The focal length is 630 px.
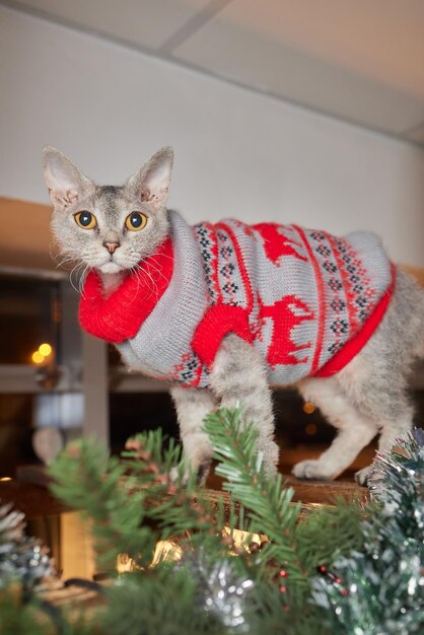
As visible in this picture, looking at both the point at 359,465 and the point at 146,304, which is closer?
the point at 146,304

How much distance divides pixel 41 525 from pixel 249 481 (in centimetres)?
122

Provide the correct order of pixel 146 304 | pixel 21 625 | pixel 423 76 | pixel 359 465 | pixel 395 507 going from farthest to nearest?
1. pixel 423 76
2. pixel 359 465
3. pixel 146 304
4. pixel 395 507
5. pixel 21 625

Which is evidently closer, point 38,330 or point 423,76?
point 423,76

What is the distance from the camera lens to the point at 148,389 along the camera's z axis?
7.18ft

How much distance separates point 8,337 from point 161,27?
1125 millimetres

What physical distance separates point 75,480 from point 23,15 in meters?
1.10

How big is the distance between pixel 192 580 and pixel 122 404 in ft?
6.16

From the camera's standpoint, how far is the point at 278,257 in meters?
0.81

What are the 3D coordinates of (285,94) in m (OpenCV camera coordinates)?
(0.17, -0.53, 1.49)

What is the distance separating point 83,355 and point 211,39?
108cm

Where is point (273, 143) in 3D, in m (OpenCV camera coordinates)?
(0.15, -0.41, 1.49)

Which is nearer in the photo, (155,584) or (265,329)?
(155,584)

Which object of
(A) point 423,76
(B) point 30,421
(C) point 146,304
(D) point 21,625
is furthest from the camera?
(B) point 30,421

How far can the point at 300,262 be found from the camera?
818 mm

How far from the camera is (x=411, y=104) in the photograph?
1.54 metres

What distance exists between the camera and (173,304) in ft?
2.39

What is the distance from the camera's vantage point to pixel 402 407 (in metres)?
0.87

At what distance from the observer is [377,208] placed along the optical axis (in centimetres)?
169

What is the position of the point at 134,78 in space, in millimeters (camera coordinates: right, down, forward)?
(-159, -488, 1283)

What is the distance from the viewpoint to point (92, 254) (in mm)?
719

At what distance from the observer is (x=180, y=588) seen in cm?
31

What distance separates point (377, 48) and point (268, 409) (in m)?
0.89
